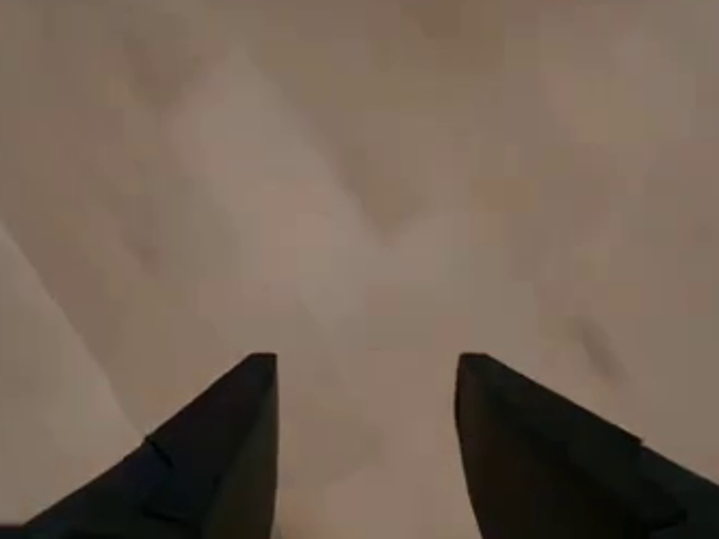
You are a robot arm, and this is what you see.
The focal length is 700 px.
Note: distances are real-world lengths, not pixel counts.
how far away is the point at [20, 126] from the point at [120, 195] 61 mm
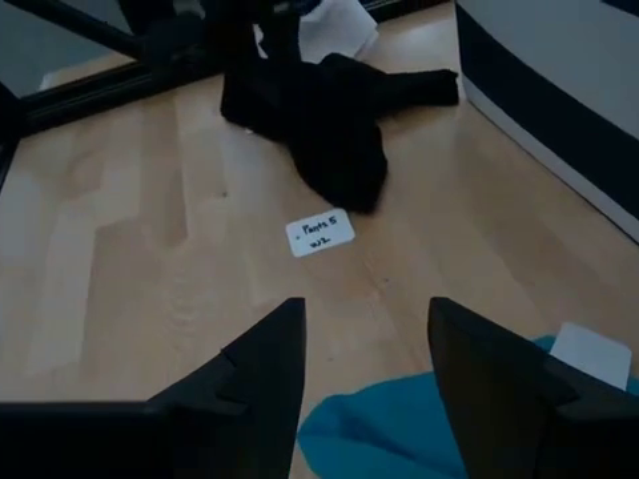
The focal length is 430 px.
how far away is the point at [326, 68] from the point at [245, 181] 141 mm
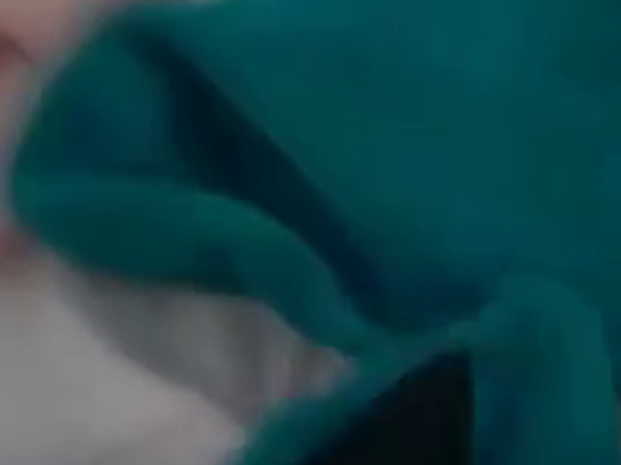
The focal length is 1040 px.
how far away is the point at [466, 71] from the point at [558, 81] 14 mm
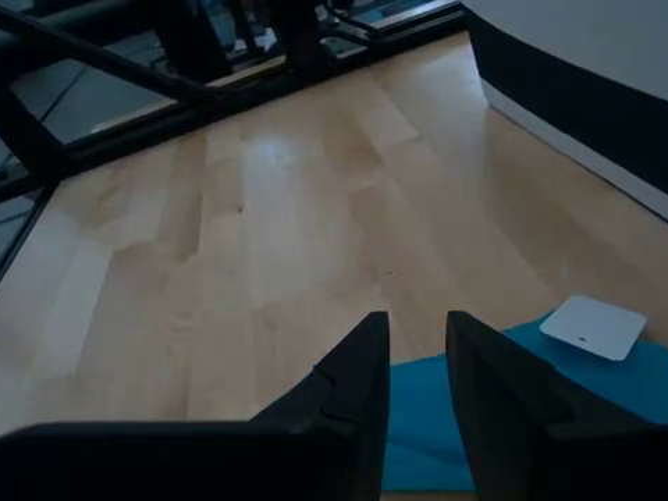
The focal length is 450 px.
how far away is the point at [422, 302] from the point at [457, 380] 183 mm
